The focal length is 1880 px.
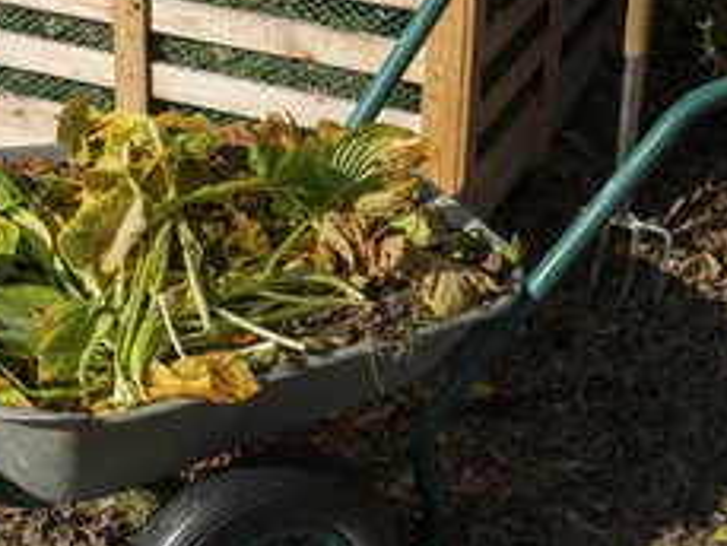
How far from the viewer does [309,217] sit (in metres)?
3.31

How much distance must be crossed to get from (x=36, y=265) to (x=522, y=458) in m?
1.39

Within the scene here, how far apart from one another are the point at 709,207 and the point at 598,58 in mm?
695

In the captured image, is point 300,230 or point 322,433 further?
point 322,433

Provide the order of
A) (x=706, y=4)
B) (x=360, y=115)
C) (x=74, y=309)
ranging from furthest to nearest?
(x=706, y=4), (x=360, y=115), (x=74, y=309)

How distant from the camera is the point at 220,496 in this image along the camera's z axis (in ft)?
10.2

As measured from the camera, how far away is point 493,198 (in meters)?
4.63

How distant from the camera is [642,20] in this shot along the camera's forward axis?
4.24 meters

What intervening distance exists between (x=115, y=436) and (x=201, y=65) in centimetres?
172

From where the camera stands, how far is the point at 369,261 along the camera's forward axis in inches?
127

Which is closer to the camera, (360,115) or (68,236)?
(68,236)

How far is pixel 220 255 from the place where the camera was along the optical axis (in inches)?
129

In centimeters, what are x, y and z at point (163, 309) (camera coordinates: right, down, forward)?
(-32, 6, 304)

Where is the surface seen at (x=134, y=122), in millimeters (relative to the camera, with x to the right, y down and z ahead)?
(-411, -271, 3361)

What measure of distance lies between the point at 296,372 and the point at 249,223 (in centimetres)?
35

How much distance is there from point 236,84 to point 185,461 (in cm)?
148

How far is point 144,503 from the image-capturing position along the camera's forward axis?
395cm

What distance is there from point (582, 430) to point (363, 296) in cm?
124

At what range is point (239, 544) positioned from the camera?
3140 mm

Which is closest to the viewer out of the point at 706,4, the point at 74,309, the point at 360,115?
the point at 74,309

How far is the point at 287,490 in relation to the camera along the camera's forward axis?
3.14m

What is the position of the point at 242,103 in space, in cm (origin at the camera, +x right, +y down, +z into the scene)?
(-28, -40, 442)

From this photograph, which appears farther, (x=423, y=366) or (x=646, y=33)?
(x=646, y=33)
